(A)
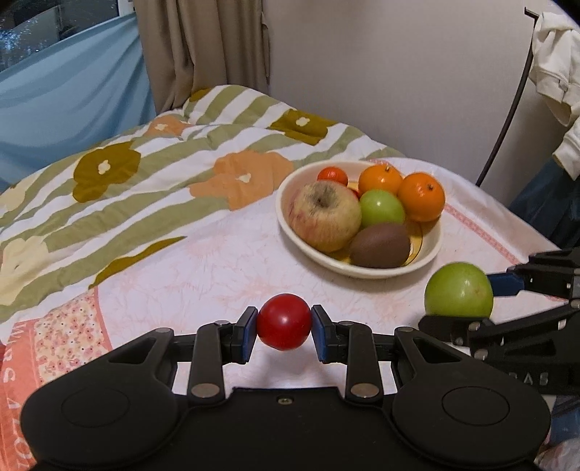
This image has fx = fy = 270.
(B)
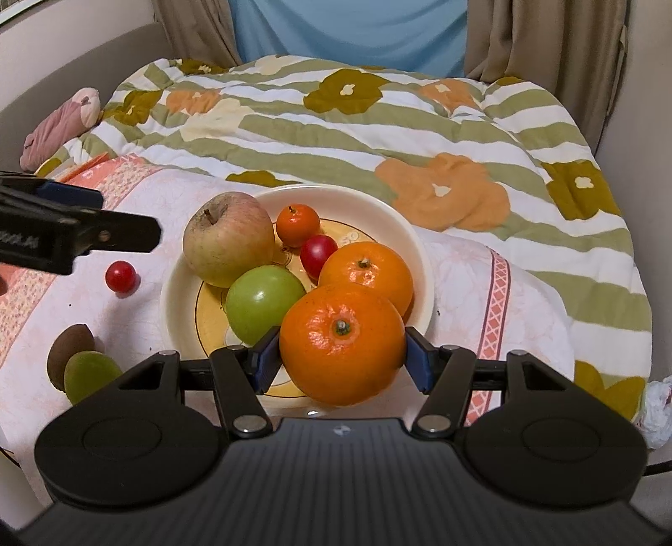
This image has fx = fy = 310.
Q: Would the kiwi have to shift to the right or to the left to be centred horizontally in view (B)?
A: right
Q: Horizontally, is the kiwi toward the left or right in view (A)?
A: right
